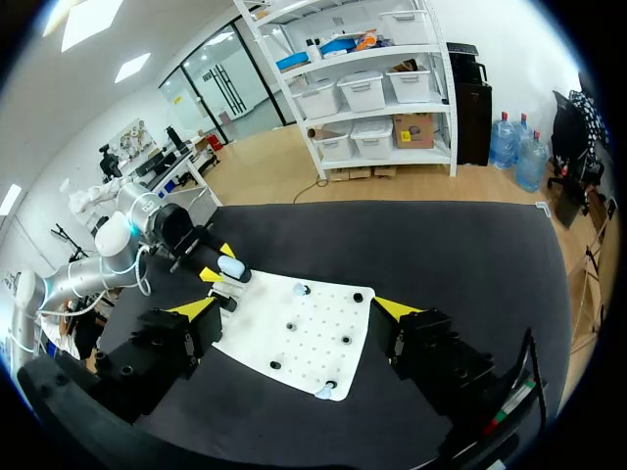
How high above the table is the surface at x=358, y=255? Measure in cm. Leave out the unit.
0.0
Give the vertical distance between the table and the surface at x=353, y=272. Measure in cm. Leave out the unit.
0.0
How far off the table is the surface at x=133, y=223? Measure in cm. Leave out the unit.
18.4
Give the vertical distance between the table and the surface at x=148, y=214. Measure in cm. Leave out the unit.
18.2
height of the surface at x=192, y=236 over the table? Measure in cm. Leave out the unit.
9.8
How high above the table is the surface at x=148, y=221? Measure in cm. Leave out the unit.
17.3
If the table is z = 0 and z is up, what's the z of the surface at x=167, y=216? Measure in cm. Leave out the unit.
16.8
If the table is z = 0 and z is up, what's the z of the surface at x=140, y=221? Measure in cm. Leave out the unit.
18.1
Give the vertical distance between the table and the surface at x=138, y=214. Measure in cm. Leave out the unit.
19.3
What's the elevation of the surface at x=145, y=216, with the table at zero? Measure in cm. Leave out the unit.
18.2
